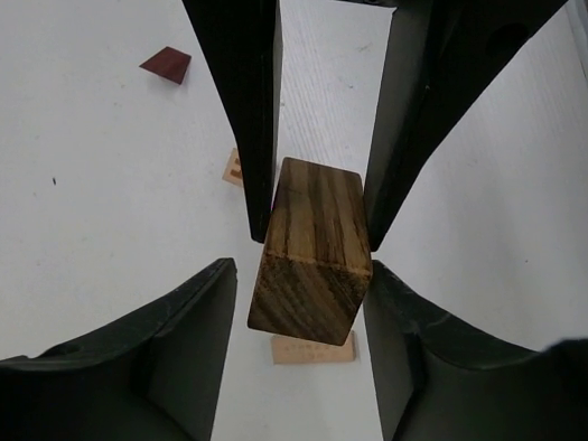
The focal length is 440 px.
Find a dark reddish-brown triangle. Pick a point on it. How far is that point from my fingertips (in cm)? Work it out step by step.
Where the fingertips would meet: pixel (295, 268), depth ≈ 14.9 cm
Dark reddish-brown triangle: pixel (170, 63), depth ≈ 40.1 cm
Ahead = object depth - fingertip depth = 40.1 - 14.9 = 25.2 cm
Right of the fingertips ≈ -12.4 cm
Down from the fingertips ≈ -16.2 cm
Total distance = √(ahead² + right² + down²) = √(25.2² + (-12.4)² + (-16.2)²) = 32.4 cm
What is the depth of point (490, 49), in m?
0.091
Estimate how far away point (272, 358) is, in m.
0.411
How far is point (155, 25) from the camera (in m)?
0.423
